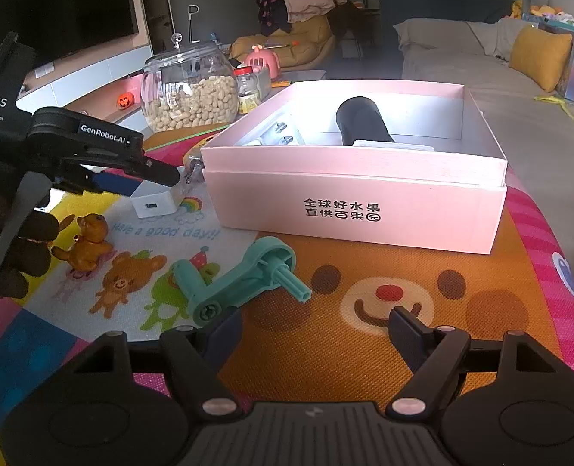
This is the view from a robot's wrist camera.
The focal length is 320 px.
What's the depth of the surface at [427, 248] in this frame? Round it.

Around 0.19 m.

Work out how much farther the surface at [204, 128] lies from the camera than the surface at [352, 122] does. Round it.

Around 0.18 m.

Which is the more faraway one, the surface at [404, 108] or the surface at [179, 450]?

The surface at [404, 108].

In this picture, how far from the camera is the surface at [274, 208]? Round it.

Around 0.22 m.

What's the straight distance from the surface at [355, 123] over to the surface at [274, 208]? Round it.

Around 0.15 m.

Give me the range from the camera to the surface at [355, 123]. Round it.

Around 0.30 m.

how far between the surface at [179, 450] and the surface at [404, 108]
Round it.

Around 0.35 m.

